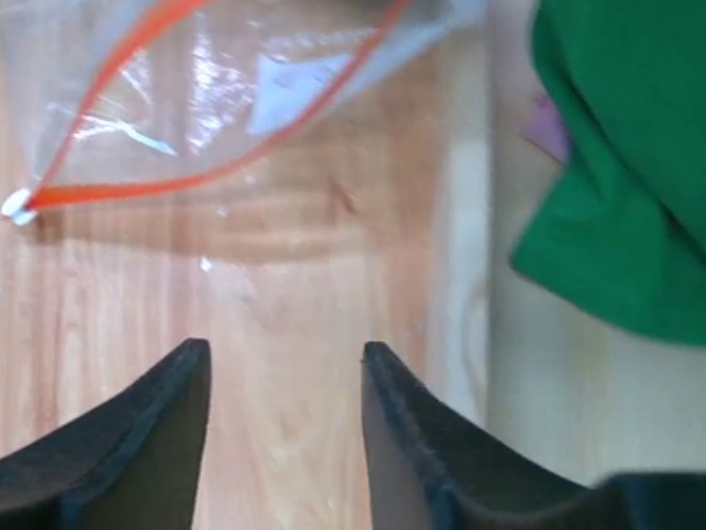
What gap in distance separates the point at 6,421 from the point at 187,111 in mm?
169

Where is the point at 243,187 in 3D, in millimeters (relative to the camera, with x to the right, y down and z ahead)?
(-53, -37, 329)

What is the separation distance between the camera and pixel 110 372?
30.3cm

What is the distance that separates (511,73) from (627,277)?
114 millimetres

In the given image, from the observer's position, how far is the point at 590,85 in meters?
0.26

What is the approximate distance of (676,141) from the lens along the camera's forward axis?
0.819ft

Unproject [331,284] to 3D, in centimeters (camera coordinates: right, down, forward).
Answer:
(-1.0, 0.9, 31.8)

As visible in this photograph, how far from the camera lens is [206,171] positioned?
0.33 metres

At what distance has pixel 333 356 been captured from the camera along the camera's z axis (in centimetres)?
30.9

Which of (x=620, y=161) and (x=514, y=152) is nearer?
(x=620, y=161)

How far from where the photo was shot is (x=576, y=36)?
9.83 inches

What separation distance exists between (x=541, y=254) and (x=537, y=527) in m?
0.28

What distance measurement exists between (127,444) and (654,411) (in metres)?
0.27

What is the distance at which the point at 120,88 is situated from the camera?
0.34 metres

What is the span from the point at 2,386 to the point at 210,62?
0.18 metres

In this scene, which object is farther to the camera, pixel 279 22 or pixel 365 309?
pixel 279 22

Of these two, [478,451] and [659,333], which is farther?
[659,333]

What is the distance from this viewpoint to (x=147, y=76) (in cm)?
34.2

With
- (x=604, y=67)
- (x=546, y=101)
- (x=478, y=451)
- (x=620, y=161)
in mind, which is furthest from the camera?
(x=546, y=101)

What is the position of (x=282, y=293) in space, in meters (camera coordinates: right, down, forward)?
(-0.033, 0.013, 0.316)

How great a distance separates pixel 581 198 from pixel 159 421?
0.816ft

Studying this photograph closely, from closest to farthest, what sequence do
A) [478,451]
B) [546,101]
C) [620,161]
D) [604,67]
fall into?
[478,451], [604,67], [620,161], [546,101]

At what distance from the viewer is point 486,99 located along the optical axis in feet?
0.94
